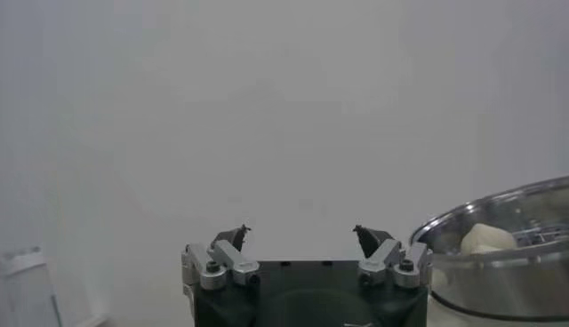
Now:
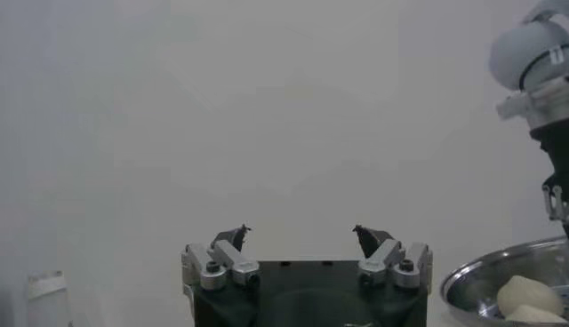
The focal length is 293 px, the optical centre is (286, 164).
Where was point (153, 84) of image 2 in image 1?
[123, 54]
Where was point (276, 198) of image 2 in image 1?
[255, 166]
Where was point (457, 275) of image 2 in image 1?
[426, 228]
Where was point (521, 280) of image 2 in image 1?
[482, 227]
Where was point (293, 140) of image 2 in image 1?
[270, 108]
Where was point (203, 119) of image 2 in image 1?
[177, 89]
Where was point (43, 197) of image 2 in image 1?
[12, 174]
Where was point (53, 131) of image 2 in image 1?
[18, 105]
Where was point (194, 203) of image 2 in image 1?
[172, 174]
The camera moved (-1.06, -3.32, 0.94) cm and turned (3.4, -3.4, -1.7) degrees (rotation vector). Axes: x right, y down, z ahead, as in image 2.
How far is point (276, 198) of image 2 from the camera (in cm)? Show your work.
In image 1: (255, 166)
Lens distortion: small
Corrected for the turn = (255, 166) rotated by (-3.4, 3.4, 1.7) degrees = (272, 183)
Parallax in y = 183 − 198 = -15 px
Pixels from centre = 183 − 164 = 19 px
Depth = (focal length × move down − pixels from centre × move ahead) / parallax = (293 × (-3.32) − 19 × 0.94) / (-15) = (-972.76 − 17.86) / (-15) = -990.62 / (-15) = 66.0 cm
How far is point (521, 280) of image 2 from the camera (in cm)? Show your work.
In image 1: (482, 227)
Lens distortion: small
Corrected for the turn = (482, 227) rotated by (-3.4, 3.4, 1.7) degrees = (509, 255)
Parallax in y = 255 − 280 = -25 px
Pixels from centre = 255 − 164 = 91 px
Depth = (focal length × move down − pixels from centre × move ahead) / parallax = (293 × (-3.32) − 91 × 0.94) / (-25) = (-972.76 − 85.54) / (-25) = -1058.3 / (-25) = 42.3 cm
